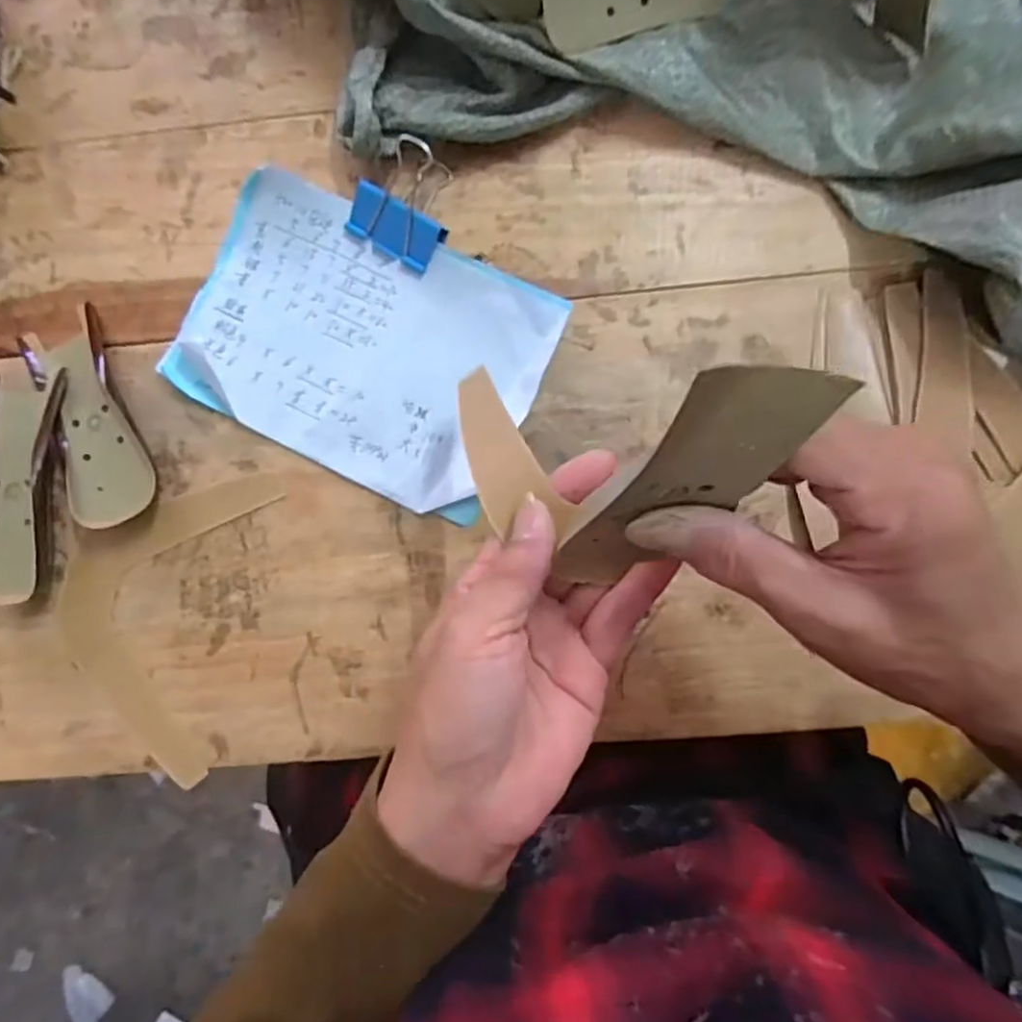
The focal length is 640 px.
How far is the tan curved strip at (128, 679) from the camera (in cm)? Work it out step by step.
Endpoints: (272, 475), (185, 790)
Actual size ≈ 17.9 cm
Size in the image = √((272 - 185)² + (790 - 475)²) = 327 px
Distance = focal length · actual size / size in the image = 640 · 17.9 / 327 = 35.0 cm
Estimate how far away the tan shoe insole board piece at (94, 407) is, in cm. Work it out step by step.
Endpoints: (81, 306), (148, 507)
Actual size ≈ 11.5 cm
Size in the image = √((148 - 81)² + (507 - 306)²) = 212 px
Distance = focal length · actual size / size in the image = 640 · 11.5 / 212 = 34.7 cm
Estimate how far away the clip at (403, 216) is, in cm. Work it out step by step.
Endpoints: (422, 140), (360, 240)
Actual size ≈ 6.3 cm
Size in the image = √((422 - 360)² + (240 - 140)²) = 118 px
Distance = focal length · actual size / size in the image = 640 · 6.3 / 118 = 34.2 cm
